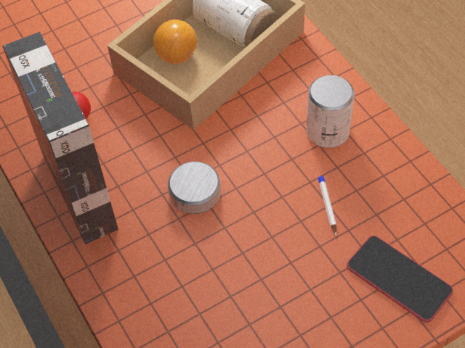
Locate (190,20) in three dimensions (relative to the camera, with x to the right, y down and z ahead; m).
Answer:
(-0.079, -0.290, 1.671)

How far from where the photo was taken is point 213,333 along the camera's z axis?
4.319 feet

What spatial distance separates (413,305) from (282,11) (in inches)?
24.09

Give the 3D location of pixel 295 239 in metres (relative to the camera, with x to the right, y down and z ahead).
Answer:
(0.099, 0.104, 1.401)

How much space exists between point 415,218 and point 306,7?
57.93 inches

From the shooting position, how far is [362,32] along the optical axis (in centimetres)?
269.3

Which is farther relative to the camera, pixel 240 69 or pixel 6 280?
pixel 240 69

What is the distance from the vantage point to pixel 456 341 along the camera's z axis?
6.974 ft

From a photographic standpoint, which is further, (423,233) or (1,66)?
(1,66)

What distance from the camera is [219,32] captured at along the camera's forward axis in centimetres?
161.0

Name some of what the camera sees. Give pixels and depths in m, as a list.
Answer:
- jar [236,18]: 1.564 m
- can [329,111]: 1.411 m

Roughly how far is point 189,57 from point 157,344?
1.771ft

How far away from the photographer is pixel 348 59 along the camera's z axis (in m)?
2.635

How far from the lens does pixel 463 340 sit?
6.975ft

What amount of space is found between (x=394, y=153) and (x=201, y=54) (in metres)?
0.400

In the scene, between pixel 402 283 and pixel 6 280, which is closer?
pixel 6 280

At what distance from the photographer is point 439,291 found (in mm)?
1332

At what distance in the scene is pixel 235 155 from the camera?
1497 millimetres
